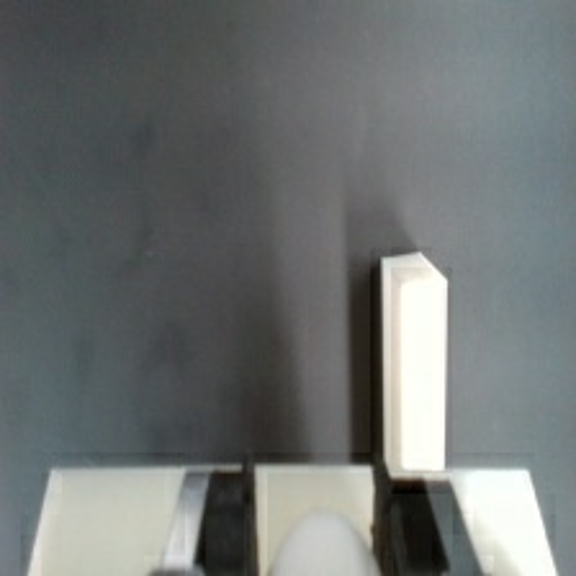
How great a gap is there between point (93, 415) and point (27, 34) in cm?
10.5

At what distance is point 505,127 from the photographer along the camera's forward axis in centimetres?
20.6

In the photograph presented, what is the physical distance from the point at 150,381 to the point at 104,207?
0.176ft

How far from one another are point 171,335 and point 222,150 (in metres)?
0.059

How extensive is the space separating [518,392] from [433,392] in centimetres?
7.2

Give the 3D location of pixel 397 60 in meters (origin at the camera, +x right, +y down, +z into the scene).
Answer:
(0.051, -0.060, 0.196)

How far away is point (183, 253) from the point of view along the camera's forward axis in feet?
0.658

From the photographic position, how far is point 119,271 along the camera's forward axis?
20.0cm

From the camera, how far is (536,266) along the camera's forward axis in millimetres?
219

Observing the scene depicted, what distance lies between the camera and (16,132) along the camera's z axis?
185 millimetres

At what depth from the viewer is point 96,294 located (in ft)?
0.657

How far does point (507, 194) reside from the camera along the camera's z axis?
0.693 ft

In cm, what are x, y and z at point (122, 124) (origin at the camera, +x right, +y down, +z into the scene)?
(-7.9, -4.1, 18.9)

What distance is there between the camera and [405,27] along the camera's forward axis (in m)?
0.194

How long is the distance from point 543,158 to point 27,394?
0.272 m

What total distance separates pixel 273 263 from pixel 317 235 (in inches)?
0.93

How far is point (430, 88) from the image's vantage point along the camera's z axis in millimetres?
199

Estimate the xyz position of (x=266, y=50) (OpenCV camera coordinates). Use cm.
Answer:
(-1.2, -6.1, 19.0)
